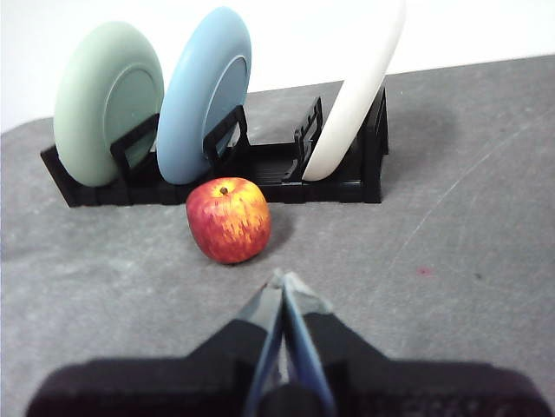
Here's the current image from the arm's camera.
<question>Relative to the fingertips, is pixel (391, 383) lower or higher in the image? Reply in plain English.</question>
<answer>Pixel (391, 383) is lower in the image.</answer>
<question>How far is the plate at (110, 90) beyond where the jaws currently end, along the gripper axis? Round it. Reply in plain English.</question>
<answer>The gripper's remaining advance to be level with the plate at (110, 90) is 12 inches.</answer>
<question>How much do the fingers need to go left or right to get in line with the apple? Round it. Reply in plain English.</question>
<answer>The left/right gap between the gripper fingers and the apple measures 2 inches to the left.</answer>
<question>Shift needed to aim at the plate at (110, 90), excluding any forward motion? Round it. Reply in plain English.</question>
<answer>In the wrist camera view, aligning the jaws with the plate at (110, 90) takes a move of 7 inches to the left and 1 inch up.</answer>
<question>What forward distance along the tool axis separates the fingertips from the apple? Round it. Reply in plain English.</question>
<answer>Projected onto the approach axis, the distance from the fingertips to the apple comes to 7 inches.</answer>
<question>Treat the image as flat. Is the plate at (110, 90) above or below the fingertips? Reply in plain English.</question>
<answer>In the image, the plate at (110, 90) is above the fingertips.</answer>
